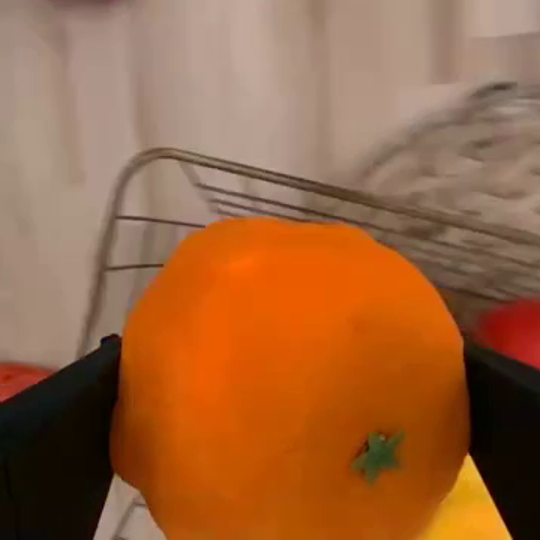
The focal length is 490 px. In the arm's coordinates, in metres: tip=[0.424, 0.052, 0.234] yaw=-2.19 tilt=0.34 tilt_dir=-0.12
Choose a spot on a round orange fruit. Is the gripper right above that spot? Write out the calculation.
Round orange fruit: at (290, 374)
Spot straight below the gripper: (298, 354)
Gap right in the image ≈ 0.001 m
Gap up in the image ≈ 0.004 m
Image right, in the arm's axes = (cos(yaw), sin(yaw)) = (cos(-2.19), sin(-2.19)) = (-0.580, -0.814)
Image up, in the arm's axes = (-sin(yaw), cos(yaw)) = (0.814, -0.580)
Move = gap right · image right + gap up · image up = 0.001 · (-0.580, -0.814) + 0.004 · (0.814, -0.580) = (0.003, -0.003) m
New position = tip + move = (0.424, 0.052) + (0.003, -0.003) = (0.427, 0.049) m
Length of the move = √(0.003² + (-0.003)²) = 0.004 m
Lined up (within 0.02 m)? 0.004 < 0.02, so yes
